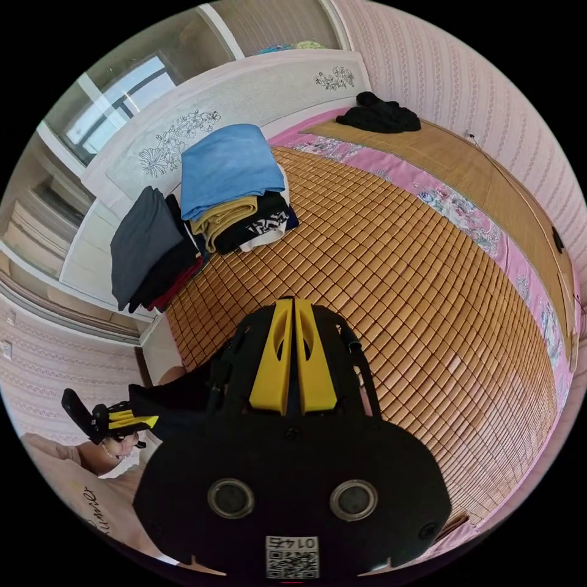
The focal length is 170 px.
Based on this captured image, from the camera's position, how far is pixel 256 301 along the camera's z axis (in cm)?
38.8

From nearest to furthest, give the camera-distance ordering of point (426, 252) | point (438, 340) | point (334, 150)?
point (438, 340)
point (426, 252)
point (334, 150)

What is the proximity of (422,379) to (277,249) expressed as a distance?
17.14 inches

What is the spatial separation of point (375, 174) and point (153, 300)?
79.8 centimetres

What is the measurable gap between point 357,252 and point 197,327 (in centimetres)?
43.7

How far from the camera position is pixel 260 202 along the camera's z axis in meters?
0.342

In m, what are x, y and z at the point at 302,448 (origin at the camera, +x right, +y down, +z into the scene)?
(0.003, 0.045, 0.040)

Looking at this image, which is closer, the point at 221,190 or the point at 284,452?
the point at 284,452

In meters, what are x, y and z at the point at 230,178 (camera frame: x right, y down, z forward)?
(-0.135, -0.263, 0.310)

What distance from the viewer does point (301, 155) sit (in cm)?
55.8

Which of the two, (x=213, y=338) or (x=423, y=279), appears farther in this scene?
(x=213, y=338)

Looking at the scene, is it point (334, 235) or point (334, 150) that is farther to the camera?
point (334, 150)

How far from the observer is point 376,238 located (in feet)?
1.194

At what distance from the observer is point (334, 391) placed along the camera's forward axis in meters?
0.061

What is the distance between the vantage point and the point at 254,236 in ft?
1.277

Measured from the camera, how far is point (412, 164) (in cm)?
42.3

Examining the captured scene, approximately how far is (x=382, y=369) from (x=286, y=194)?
0.441 metres

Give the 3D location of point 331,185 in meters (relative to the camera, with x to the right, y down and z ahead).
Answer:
(0.120, -0.350, 0.458)

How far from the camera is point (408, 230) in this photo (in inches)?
13.86

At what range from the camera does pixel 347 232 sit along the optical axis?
0.388 metres

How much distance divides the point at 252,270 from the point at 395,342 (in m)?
0.361

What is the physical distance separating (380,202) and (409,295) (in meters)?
0.274

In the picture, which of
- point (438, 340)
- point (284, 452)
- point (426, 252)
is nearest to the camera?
point (284, 452)
